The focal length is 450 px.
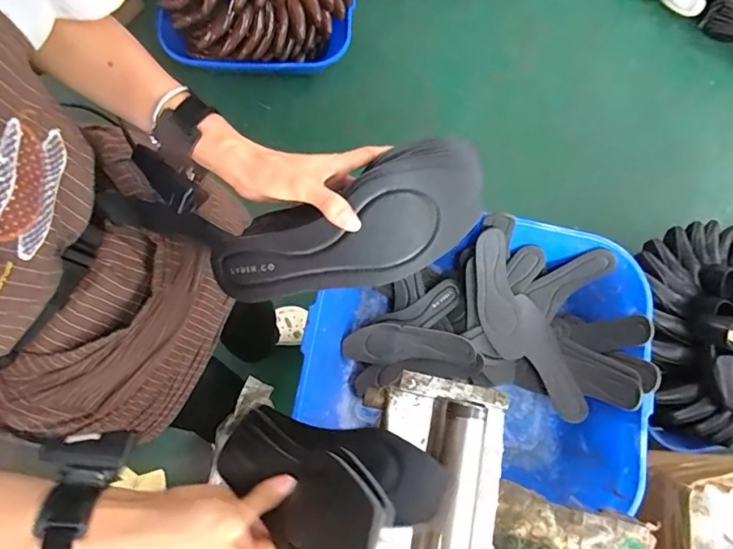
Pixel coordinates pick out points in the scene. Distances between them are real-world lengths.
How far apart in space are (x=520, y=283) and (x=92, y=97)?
2.401ft

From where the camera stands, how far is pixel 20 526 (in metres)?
0.328

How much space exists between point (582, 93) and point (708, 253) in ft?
2.512

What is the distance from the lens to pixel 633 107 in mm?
1592

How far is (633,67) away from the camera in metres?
1.594

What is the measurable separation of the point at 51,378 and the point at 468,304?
0.671m

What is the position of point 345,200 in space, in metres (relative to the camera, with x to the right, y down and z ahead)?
(-0.017, -0.058, 0.350)

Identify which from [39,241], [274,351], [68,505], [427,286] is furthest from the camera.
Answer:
[274,351]

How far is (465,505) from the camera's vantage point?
0.384m

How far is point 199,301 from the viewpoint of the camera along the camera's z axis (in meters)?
0.559

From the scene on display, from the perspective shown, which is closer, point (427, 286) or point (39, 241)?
point (39, 241)

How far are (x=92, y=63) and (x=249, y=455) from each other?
0.366 meters

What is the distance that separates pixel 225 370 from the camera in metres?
1.075

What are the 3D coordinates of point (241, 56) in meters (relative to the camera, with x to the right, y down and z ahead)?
(-0.386, -0.675, 1.378)

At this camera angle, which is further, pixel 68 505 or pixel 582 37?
pixel 582 37

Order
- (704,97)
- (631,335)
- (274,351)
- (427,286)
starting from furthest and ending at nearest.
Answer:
(704,97) → (274,351) → (427,286) → (631,335)

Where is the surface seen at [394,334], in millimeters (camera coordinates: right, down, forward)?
(54, 116, 864)

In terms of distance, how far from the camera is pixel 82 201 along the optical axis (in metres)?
0.332

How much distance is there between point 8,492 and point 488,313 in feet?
2.386

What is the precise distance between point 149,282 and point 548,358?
708 mm

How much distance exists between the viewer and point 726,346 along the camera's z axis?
1.023m

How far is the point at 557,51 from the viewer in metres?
1.654

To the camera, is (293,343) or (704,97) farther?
(704,97)
